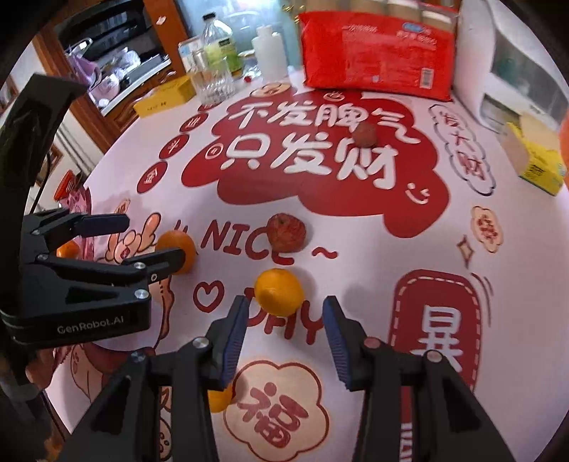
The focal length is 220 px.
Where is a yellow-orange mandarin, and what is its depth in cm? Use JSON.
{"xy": [279, 291], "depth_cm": 14.3}
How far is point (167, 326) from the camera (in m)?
0.169
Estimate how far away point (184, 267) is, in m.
0.176
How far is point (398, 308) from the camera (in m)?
0.148
